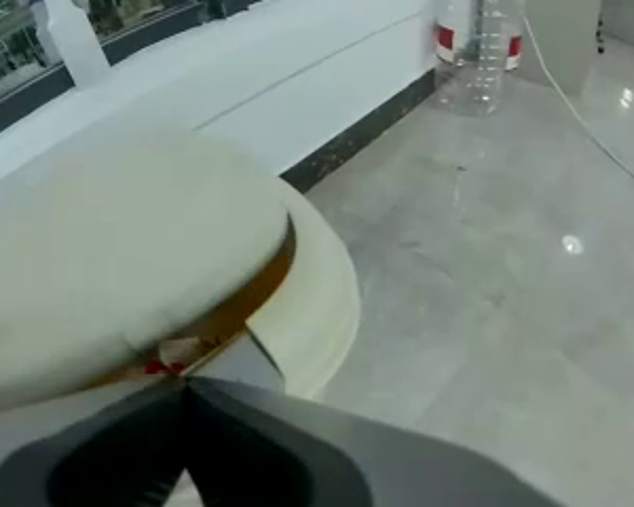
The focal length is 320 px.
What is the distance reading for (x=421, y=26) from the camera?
832 millimetres

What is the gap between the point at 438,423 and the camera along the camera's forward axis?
464 millimetres

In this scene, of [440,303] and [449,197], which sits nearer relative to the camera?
[440,303]

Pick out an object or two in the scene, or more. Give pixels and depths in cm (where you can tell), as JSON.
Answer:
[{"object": "small spray bottle", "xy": [64, 26], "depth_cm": 36.1}, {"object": "large clear jug", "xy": [480, 17]}]

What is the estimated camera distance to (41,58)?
46.1cm

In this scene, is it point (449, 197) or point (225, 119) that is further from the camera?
point (449, 197)

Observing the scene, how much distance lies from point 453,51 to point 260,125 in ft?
2.127

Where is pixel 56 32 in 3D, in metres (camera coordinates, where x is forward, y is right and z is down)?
(0.361, -0.439, -0.411)

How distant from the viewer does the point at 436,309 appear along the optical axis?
578 mm

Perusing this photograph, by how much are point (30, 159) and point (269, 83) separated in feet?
1.377

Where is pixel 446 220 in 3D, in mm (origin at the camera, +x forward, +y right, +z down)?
(703, 274, -64)

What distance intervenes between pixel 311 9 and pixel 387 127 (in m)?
0.425

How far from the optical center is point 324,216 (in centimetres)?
72.2

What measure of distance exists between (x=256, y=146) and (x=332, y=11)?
0.323 m

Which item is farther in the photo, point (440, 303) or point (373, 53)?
point (373, 53)

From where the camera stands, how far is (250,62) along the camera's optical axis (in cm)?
47.5

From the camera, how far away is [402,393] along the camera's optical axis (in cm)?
49.2

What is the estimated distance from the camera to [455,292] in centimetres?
59.8
